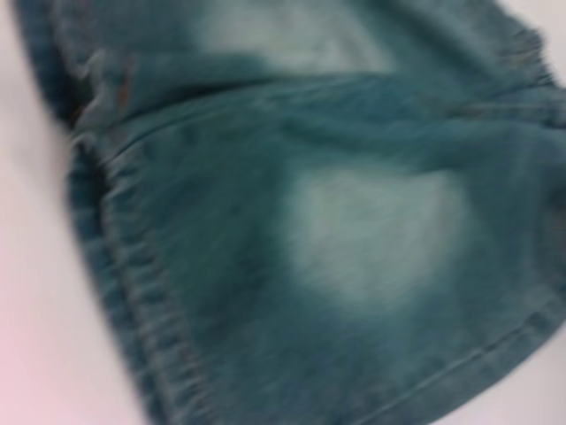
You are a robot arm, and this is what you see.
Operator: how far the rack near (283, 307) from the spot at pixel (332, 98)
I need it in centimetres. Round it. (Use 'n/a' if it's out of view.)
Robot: n/a
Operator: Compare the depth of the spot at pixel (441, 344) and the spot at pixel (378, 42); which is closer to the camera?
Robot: spot at pixel (441, 344)
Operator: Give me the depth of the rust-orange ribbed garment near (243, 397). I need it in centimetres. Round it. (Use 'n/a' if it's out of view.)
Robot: n/a
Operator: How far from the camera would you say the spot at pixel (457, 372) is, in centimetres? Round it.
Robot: 33
